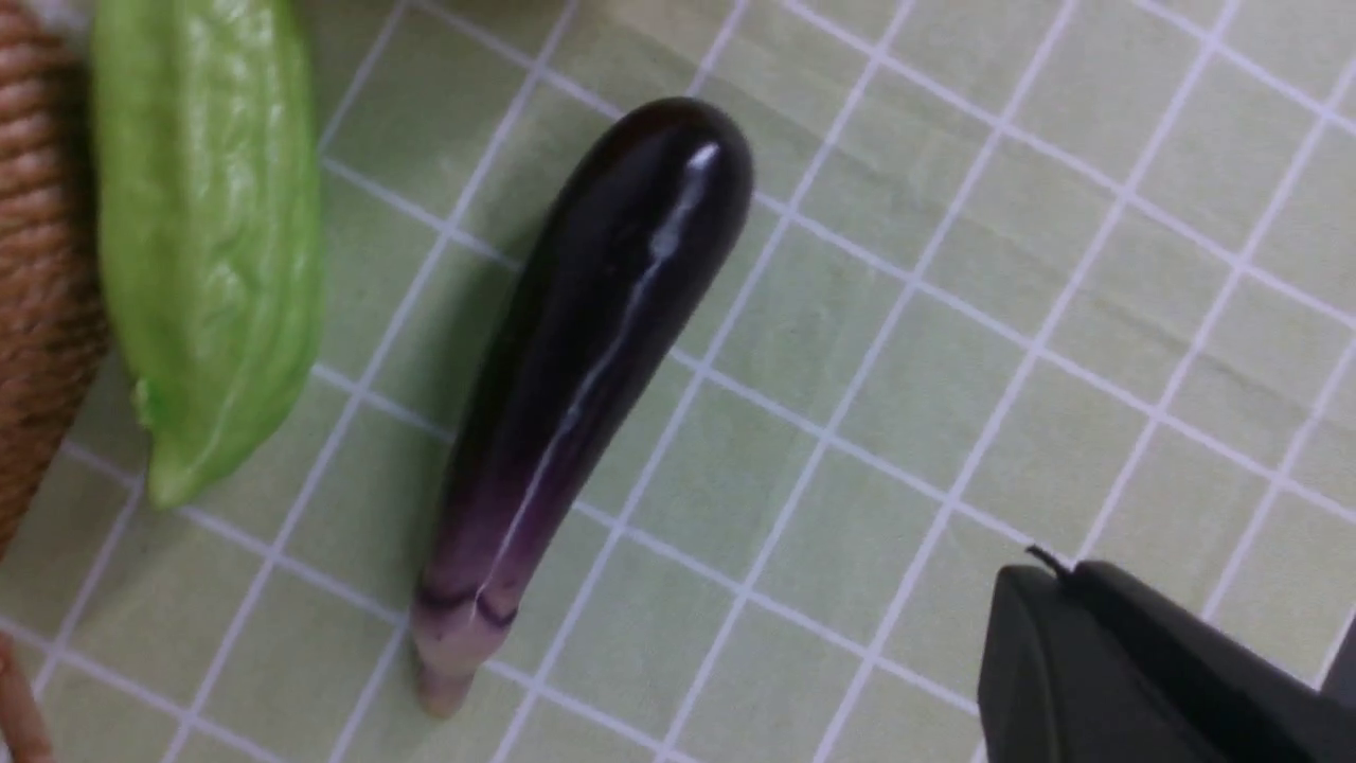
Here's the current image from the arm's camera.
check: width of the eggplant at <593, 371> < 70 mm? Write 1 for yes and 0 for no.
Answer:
1
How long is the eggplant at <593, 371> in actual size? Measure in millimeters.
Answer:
146 mm.
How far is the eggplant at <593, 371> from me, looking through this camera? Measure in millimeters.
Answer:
224 mm.
